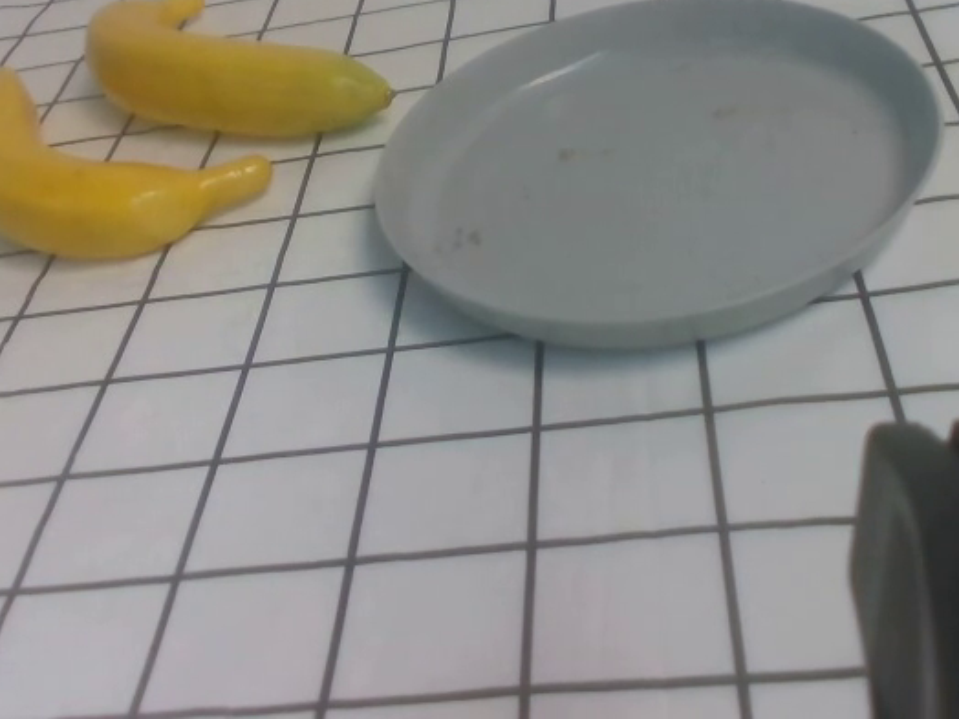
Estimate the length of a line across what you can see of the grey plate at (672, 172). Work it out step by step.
True size ~ 18.4 cm
Edges: (375, 211), (939, 135)
Size in the image = sqrt((939 - 375)**2 + (211 - 135)**2) = 569 px
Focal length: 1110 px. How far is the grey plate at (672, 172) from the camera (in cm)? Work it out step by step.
Distance from the camera = focal length * true size / size in the image = 1110 * 18.4 / 569 = 35.9 cm
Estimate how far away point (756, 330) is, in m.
0.326
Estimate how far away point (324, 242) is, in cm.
40.3
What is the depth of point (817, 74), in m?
0.409
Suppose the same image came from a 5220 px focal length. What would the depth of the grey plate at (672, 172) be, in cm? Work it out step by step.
Distance from the camera = focal length * true size / size in the image = 5220 * 18.4 / 569 = 168.8 cm
